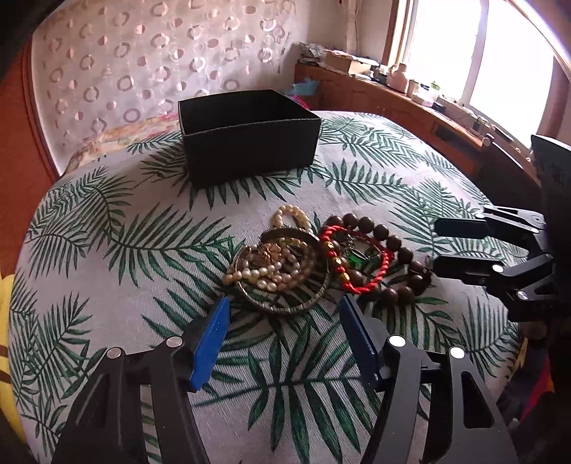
1. How far is the surface at [186, 108] from the wooden sideboard at pixel [410, 104]?
[1] 36.5 cm
[2] 135.0 cm
[3] 56.4 cm
[4] 87.3 cm
[2]
2. How far is the black open box at pixel [250, 143] from the surface at [407, 260]?
[1] 16.0 cm
[2] 67.1 cm
[3] 137.5 cm
[4] 32.7 cm
[1]
3. How far is the surface at [288, 140] from the surface at [243, 78]?
[1] 88.6 cm
[2] 199.9 cm
[3] 133.1 cm
[4] 300.2 cm
[2]
